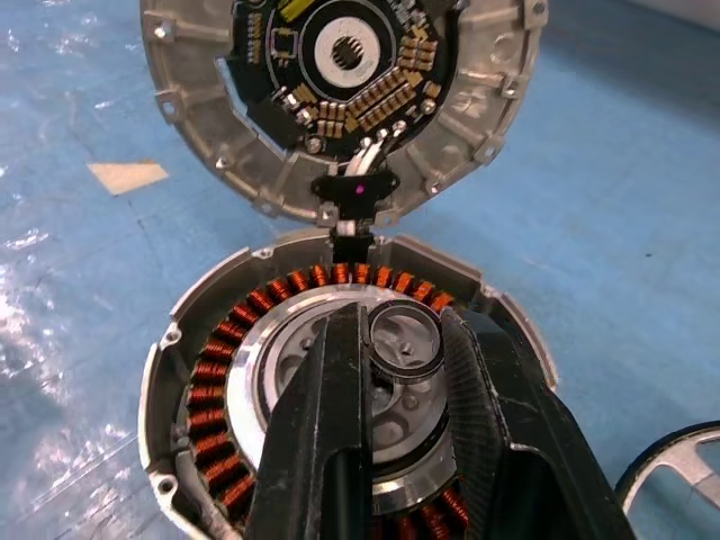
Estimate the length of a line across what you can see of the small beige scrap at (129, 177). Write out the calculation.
True size: about 2.8 cm
Opposite edges: (98, 179), (167, 176)
Apparent size = sqrt((167 - 98)^2 + (179 - 176)^2) = 69 px
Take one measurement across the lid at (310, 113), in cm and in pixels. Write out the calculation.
True size: about 8.8 cm
Opposite edges: (163, 113), (515, 113)
Apparent size = 515 - 163 = 352 px
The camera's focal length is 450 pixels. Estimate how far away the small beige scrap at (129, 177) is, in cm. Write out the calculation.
Distance from the camera = focal length * true size / apparent size = 450 * 2.8 / 69 = 18.3 cm
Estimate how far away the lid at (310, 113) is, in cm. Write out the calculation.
Distance from the camera = focal length * true size / apparent size = 450 * 8.8 / 352 = 11.3 cm
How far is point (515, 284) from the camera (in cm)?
16.4
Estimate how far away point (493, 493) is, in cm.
6.3
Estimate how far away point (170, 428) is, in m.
0.098
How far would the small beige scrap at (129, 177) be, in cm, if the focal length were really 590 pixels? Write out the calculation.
Distance from the camera = focal length * true size / apparent size = 590 * 2.8 / 69 = 23.9 cm
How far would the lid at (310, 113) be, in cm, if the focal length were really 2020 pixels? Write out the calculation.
Distance from the camera = focal length * true size / apparent size = 2020 * 8.8 / 352 = 50.5 cm
